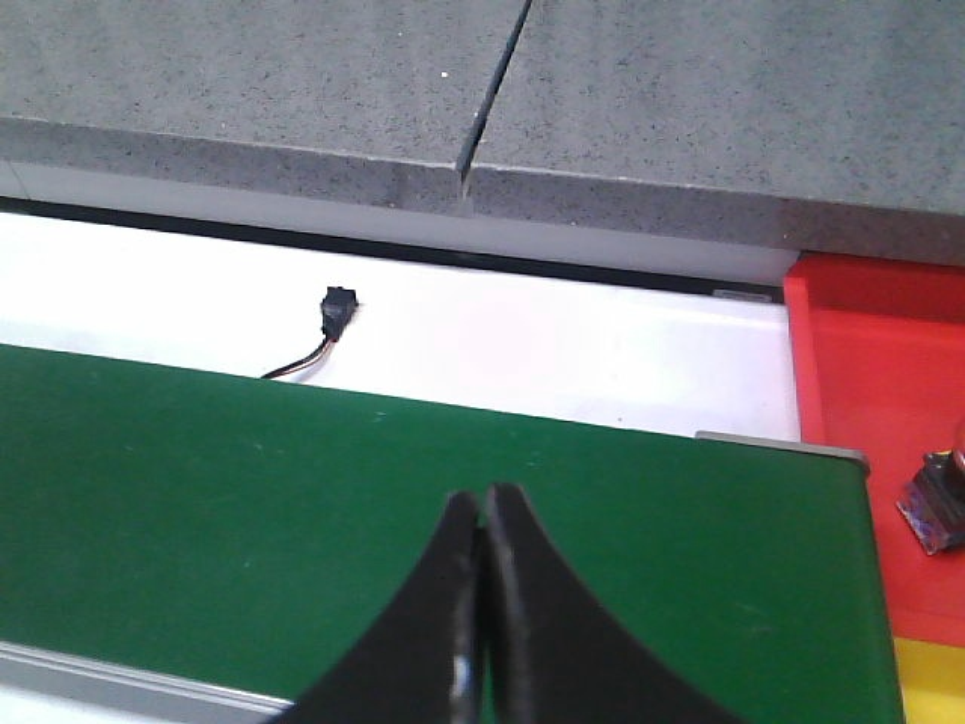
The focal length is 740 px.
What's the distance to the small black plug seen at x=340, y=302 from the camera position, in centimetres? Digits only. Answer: 50.7
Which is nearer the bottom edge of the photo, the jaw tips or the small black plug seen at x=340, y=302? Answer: the jaw tips
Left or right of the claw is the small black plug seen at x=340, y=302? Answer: left
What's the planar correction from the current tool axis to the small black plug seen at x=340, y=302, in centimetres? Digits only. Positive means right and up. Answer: (-10.0, -8.0)
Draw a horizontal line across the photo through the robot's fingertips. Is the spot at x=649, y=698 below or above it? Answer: below
